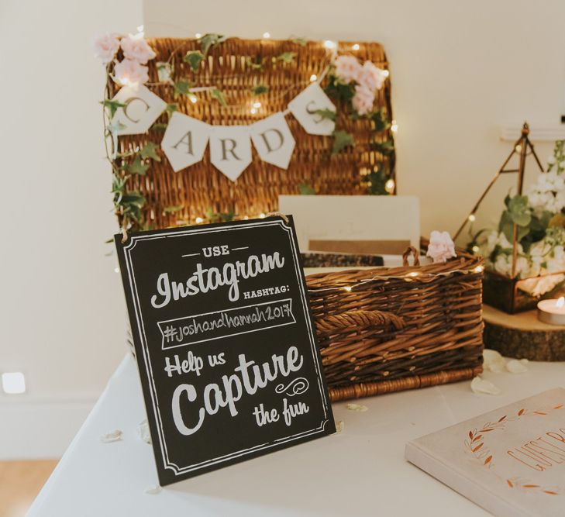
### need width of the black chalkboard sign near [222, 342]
Roughly 21.7 cm.

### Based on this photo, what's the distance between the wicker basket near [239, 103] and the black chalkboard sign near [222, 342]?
About 50.8 cm apart.

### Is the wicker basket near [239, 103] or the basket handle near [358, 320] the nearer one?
Pretty sure it's the basket handle.

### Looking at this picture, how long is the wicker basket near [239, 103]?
Roughly 45.8 cm at its longest.

